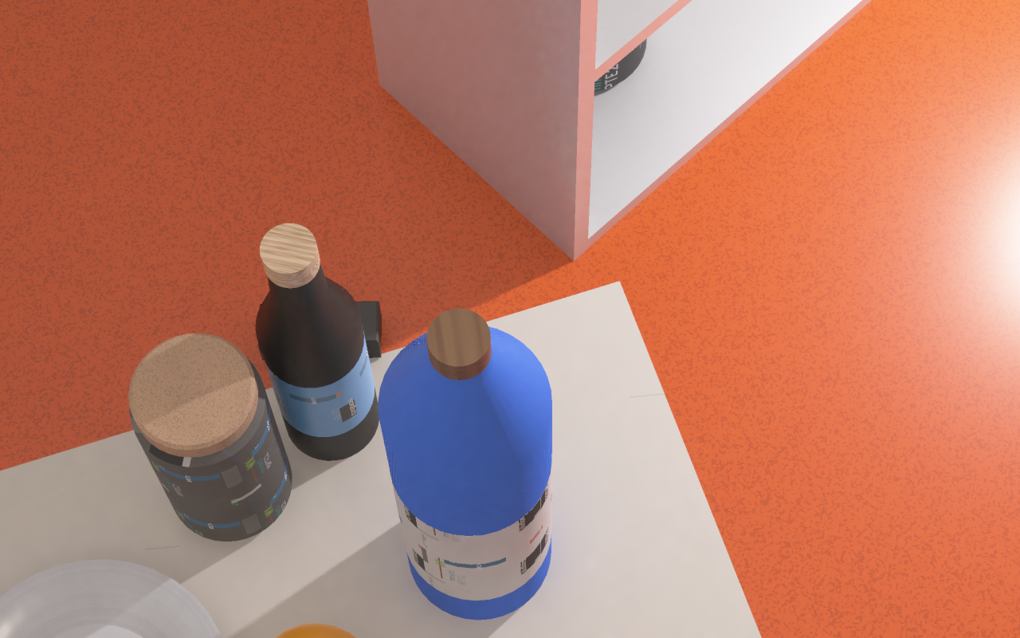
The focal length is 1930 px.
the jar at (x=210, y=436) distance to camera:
1054 mm.
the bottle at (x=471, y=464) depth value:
947 mm.
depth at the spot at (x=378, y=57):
1294 mm.
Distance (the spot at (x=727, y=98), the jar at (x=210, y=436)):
452 mm.
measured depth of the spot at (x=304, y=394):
1115 mm.
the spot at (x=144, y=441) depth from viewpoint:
1073 mm.
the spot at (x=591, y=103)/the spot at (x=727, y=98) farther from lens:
The spot at (x=727, y=98).
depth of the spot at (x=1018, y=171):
1291 mm.
